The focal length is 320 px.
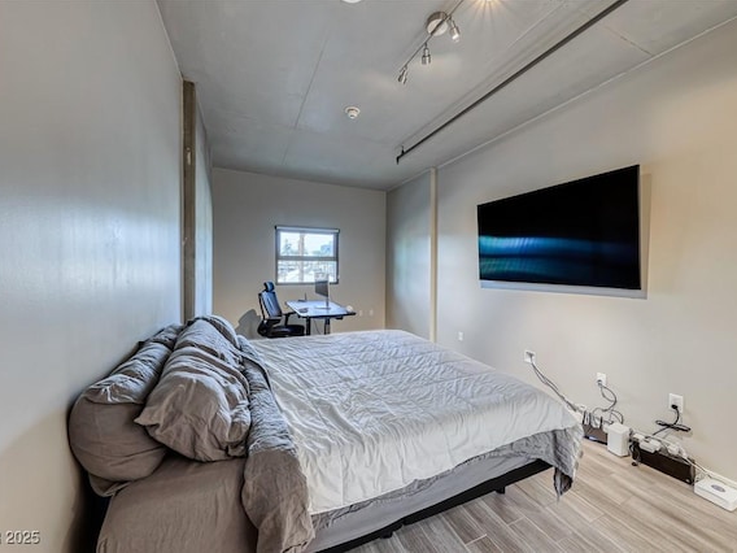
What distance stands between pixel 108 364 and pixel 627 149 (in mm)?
3409

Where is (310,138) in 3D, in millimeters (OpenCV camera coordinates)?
(-653, -1595, 3701)

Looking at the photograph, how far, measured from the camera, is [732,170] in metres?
1.82

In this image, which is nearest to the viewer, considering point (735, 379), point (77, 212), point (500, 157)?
point (77, 212)

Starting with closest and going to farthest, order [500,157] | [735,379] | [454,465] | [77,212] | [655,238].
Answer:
[77,212], [454,465], [735,379], [655,238], [500,157]

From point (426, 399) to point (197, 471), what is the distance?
1050mm

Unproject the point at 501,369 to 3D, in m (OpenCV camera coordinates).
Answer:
(1.49, 1.03, 3.48)

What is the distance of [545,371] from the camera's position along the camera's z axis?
2.99 meters

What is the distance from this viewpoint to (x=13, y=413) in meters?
0.73

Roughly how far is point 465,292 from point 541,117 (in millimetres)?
2079

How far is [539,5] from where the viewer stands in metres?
1.76

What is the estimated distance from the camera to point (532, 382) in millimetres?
3141

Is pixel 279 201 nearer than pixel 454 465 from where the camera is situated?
No

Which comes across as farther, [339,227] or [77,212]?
[339,227]

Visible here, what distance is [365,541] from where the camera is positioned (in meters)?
1.34

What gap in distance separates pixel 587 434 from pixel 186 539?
2.83 m

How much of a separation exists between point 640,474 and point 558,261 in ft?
5.32

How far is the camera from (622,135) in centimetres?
237

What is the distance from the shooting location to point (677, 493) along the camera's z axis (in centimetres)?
186

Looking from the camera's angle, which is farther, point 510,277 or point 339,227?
point 339,227

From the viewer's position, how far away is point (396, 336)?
9.78 feet

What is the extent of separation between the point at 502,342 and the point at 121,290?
3351 mm

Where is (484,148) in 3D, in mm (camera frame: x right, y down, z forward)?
(1375, -1501, 3676)
